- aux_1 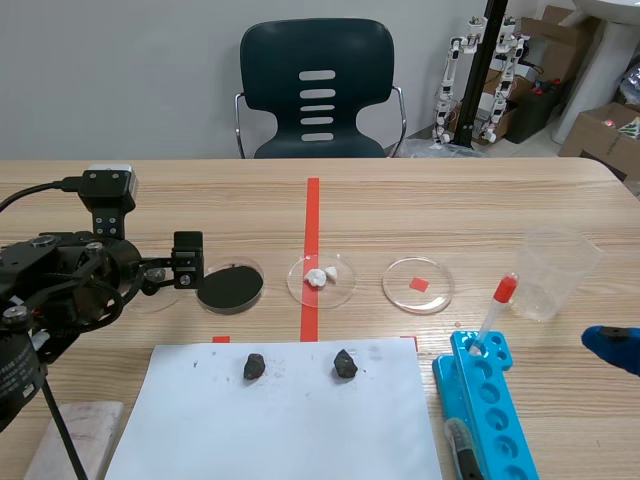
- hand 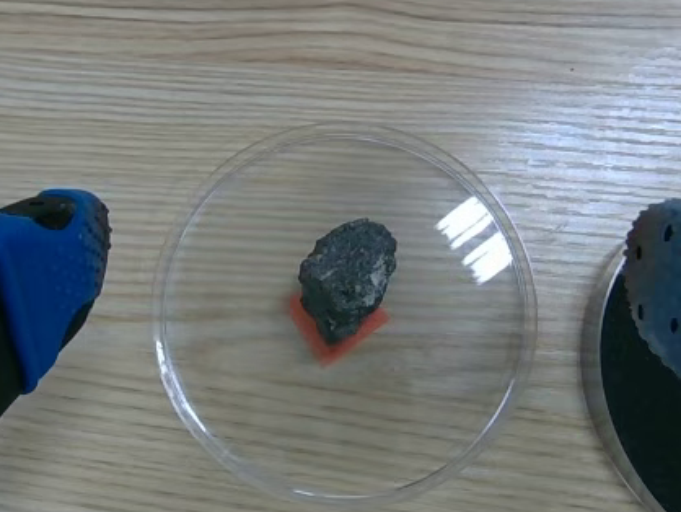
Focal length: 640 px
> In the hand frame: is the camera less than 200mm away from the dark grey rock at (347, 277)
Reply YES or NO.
YES
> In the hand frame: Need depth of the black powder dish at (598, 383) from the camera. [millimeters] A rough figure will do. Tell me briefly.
The depth of the black powder dish at (598, 383) is 161mm.
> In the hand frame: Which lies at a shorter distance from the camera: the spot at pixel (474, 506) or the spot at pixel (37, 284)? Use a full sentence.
Of the spot at pixel (474, 506) and the spot at pixel (37, 284), the camera is closer to the spot at pixel (37, 284).
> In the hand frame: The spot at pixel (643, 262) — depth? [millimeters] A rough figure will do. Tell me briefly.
The depth of the spot at pixel (643, 262) is 109mm.
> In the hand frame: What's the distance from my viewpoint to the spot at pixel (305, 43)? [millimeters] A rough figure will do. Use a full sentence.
The camera is separated from the spot at pixel (305, 43) by 181mm.
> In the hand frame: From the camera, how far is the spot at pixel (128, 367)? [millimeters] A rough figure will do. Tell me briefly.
The depth of the spot at pixel (128, 367) is 163mm.
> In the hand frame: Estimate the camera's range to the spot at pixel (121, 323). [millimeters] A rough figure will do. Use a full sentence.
As far as I can tell, the spot at pixel (121, 323) is 165mm from the camera.
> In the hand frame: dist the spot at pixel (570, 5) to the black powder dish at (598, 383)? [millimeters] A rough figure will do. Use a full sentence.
The vector from the spot at pixel (570, 5) to the black powder dish at (598, 383) has a length of 105mm.
